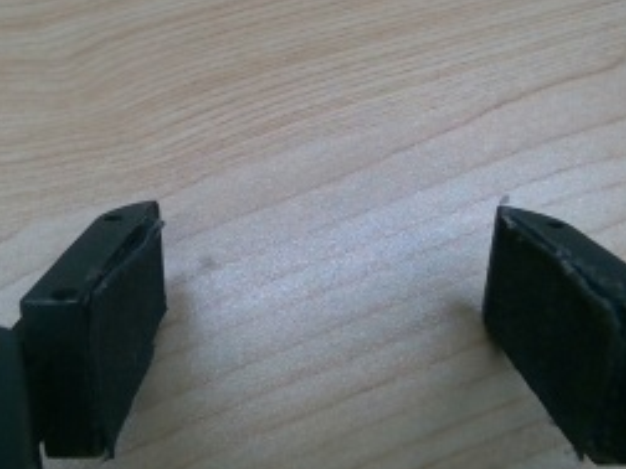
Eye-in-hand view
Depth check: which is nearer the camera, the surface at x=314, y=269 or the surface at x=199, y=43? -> surface at x=314, y=269
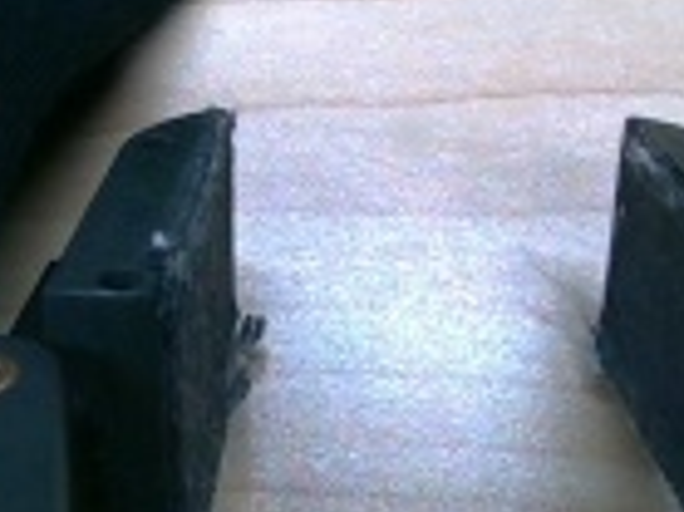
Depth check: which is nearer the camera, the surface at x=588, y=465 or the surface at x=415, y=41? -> surface at x=588, y=465
